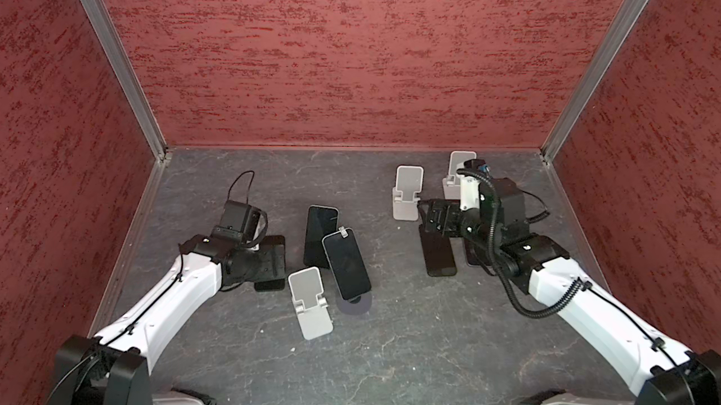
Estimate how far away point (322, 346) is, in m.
0.867
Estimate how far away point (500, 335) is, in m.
0.885
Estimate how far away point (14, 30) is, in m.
0.705
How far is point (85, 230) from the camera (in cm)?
90.8
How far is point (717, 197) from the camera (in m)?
0.724
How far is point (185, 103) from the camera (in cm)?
113.4
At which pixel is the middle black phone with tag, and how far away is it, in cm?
(438, 252), 101.4 cm
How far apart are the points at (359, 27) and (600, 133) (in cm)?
67.2
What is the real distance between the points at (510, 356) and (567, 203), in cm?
53.5
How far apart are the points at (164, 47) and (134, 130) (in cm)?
26.7
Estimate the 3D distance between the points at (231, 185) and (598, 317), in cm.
91.2
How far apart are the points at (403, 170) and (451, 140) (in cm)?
29.1
